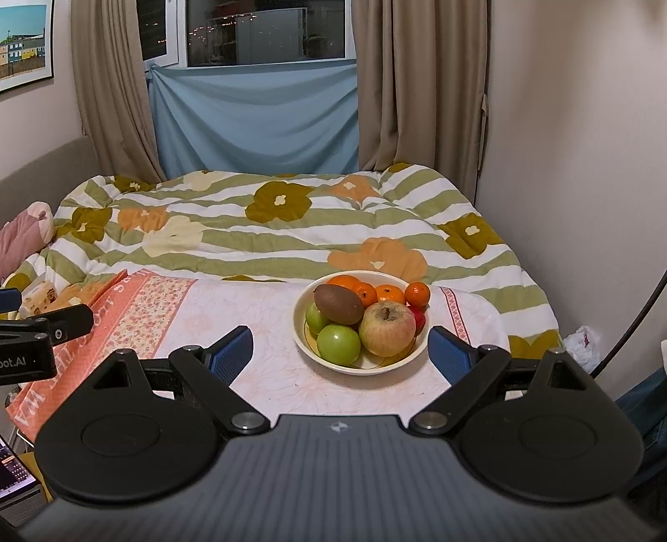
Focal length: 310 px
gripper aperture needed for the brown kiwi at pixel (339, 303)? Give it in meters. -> 0.043 m
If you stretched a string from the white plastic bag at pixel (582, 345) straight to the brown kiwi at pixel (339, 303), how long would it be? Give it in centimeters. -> 80.2 cm
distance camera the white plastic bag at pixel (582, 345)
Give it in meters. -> 0.678 m
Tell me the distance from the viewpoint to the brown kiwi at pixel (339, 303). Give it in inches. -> 14.8 in
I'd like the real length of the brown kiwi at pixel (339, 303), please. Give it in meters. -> 0.065 m
